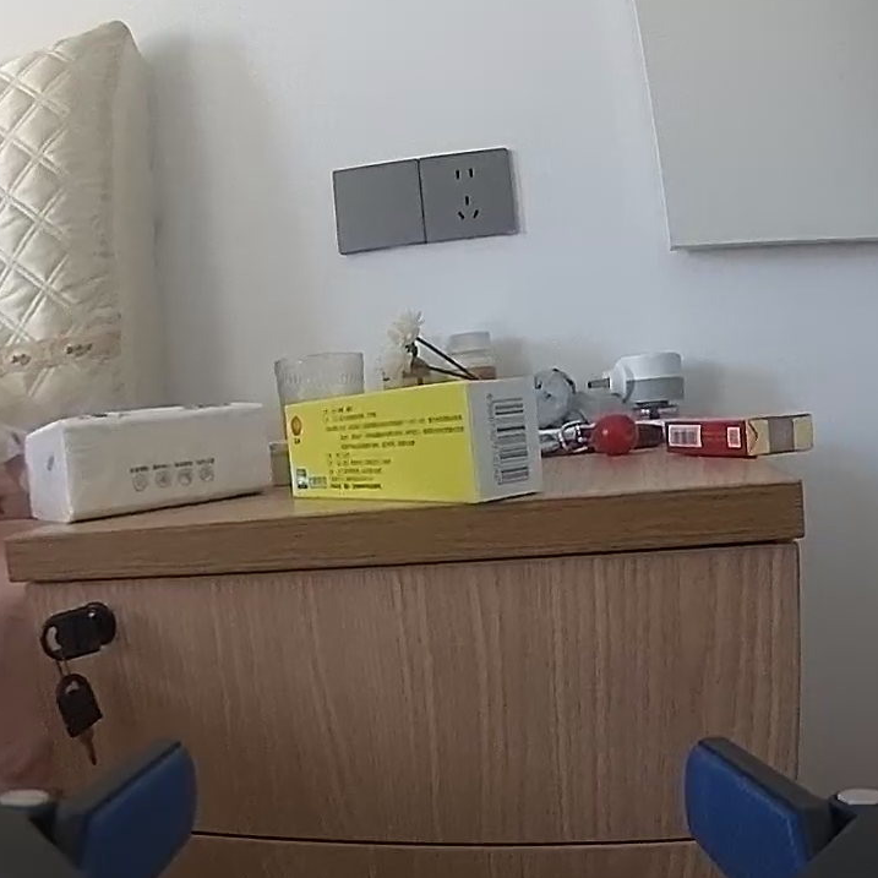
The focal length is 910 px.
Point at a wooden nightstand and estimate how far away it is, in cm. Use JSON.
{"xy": [461, 682], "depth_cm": 41.5}
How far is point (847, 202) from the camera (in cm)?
73.6
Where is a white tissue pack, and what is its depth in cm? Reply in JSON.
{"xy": [150, 461], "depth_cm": 50.7}
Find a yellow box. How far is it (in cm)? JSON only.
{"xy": [412, 447], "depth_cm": 41.2}
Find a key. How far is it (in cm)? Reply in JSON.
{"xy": [76, 702], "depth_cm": 43.7}
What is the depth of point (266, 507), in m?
0.464
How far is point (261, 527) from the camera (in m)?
0.414
